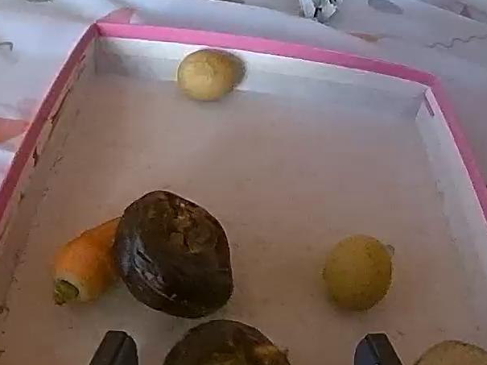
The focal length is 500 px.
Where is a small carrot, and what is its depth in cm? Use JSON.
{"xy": [84, 273], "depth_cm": 15.1}
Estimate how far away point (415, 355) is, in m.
0.17
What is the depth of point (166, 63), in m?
0.25
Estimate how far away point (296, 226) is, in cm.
20.2
